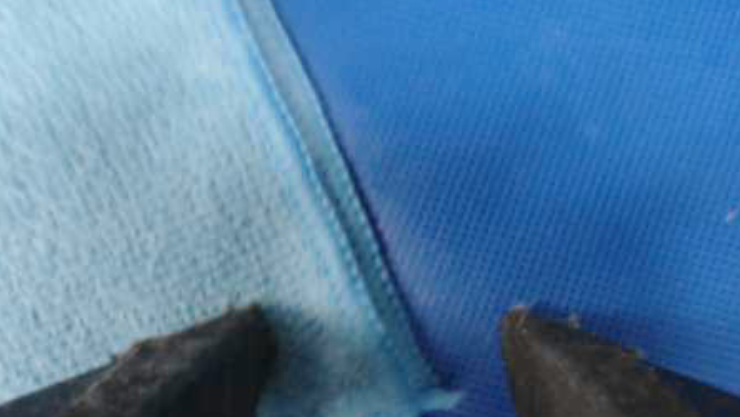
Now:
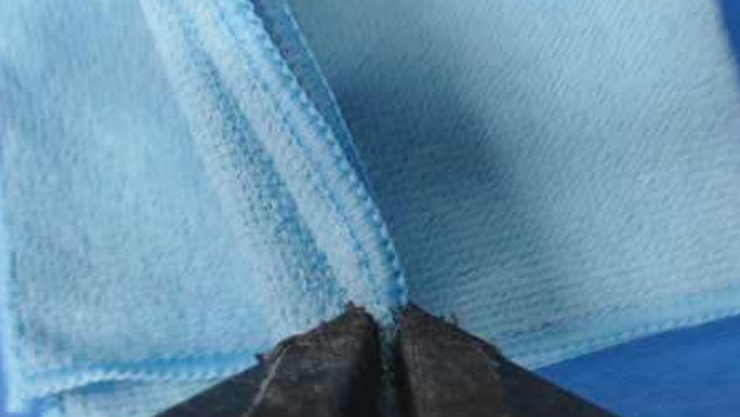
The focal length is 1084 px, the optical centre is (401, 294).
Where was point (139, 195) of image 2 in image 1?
out of view
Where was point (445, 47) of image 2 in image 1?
out of view
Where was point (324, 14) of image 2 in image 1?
out of view
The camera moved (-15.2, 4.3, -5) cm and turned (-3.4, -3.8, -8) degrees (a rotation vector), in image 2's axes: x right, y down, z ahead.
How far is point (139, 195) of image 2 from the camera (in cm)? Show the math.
Same point in image 1: out of view, so can't triangulate
Depth ≈ 18.6 cm
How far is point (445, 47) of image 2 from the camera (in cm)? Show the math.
Same point in image 1: out of view, so can't triangulate
Depth ≈ 19.3 cm
